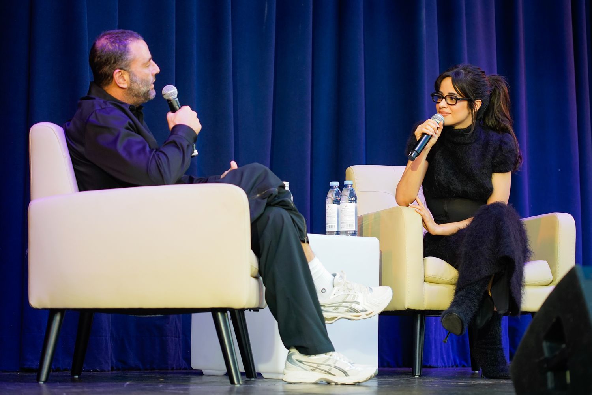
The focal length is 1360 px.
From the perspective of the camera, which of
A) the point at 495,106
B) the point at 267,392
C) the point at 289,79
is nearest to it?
the point at 267,392

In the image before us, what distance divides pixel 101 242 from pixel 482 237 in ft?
4.43

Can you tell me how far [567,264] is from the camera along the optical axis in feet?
15.8

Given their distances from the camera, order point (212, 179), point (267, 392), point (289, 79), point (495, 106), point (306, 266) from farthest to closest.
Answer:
point (289, 79) → point (495, 106) → point (212, 179) → point (306, 266) → point (267, 392)

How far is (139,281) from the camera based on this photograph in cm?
336

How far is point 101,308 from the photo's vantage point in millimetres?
3443

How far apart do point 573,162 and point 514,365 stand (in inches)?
213

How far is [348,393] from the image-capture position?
9.45 feet

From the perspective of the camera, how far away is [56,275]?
11.5ft

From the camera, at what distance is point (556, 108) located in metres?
7.46

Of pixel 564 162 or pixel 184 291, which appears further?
pixel 564 162

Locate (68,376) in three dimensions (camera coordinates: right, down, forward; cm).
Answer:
(-70, 55, 418)

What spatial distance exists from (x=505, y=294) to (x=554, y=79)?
3579 mm

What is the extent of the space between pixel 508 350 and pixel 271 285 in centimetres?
359

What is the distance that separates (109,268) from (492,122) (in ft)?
7.25

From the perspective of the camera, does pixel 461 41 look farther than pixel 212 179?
Yes

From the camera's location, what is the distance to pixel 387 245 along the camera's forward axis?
4.83 m

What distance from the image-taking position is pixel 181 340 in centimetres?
553

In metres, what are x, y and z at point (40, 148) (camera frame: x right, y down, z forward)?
(-0.69, -0.13, 3.70)

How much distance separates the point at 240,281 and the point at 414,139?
80.2 inches

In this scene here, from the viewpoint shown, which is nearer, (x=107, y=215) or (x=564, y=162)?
(x=107, y=215)

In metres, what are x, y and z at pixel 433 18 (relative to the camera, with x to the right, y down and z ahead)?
(0.69, -0.91, 6.90)

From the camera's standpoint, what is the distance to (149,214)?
3.34 metres
